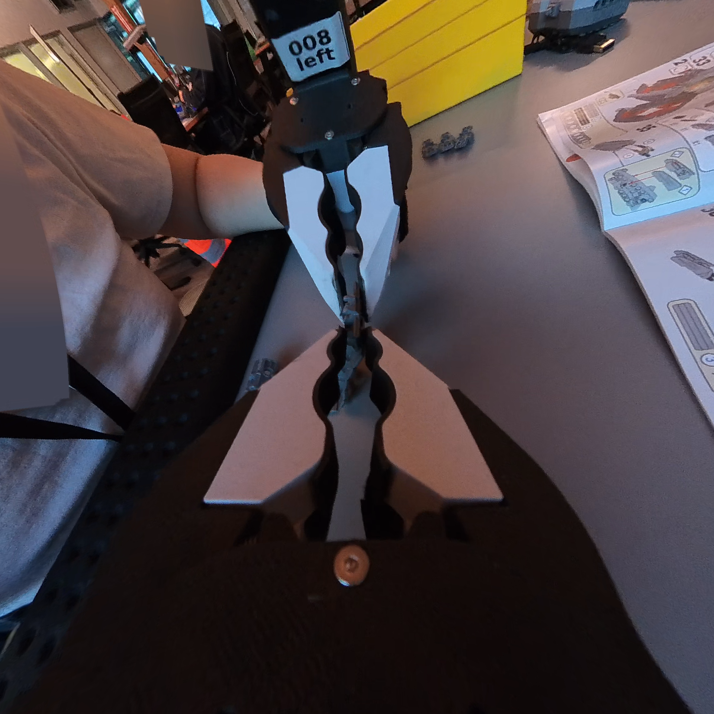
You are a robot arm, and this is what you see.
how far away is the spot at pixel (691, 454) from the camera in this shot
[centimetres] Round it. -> 11
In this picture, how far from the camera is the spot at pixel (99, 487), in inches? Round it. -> 9
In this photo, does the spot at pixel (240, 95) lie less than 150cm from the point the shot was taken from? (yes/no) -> No.
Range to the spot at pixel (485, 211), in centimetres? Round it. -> 24
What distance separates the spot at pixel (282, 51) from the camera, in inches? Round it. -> 7
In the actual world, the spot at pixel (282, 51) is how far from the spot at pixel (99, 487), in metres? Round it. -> 0.31
